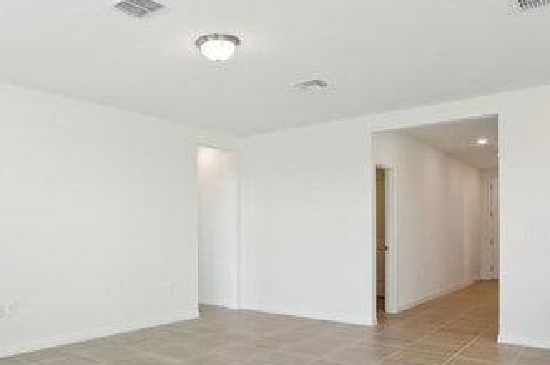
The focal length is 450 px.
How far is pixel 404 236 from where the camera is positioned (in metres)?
7.26

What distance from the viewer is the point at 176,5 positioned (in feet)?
9.96

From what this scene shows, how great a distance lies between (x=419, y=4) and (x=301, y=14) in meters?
0.75

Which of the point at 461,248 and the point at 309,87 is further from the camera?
the point at 461,248

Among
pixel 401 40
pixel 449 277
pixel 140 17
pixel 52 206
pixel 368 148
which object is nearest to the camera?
pixel 140 17

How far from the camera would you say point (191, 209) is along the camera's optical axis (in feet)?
21.0

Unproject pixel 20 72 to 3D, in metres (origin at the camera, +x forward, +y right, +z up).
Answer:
(4.04, -2.38, 1.03)

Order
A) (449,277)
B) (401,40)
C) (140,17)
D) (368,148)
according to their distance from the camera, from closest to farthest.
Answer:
(140,17) → (401,40) → (368,148) → (449,277)

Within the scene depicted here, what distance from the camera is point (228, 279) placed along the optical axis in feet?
23.8

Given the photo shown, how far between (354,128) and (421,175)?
7.49 ft

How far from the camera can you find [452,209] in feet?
31.6

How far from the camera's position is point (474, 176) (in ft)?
37.6

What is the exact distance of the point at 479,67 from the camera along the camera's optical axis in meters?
4.58

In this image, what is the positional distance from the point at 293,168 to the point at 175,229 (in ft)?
6.51

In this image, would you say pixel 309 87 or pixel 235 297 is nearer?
pixel 309 87

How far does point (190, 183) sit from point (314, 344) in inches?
112

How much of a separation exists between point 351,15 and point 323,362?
293cm

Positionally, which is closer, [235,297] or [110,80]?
[110,80]

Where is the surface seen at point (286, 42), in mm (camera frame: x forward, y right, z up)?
(3754, 56, 1072)

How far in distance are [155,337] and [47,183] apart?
213cm

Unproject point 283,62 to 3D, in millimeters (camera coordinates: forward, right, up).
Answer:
(4191, 36, 1031)

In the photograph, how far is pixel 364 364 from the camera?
4171 mm

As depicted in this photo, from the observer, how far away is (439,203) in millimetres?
8874
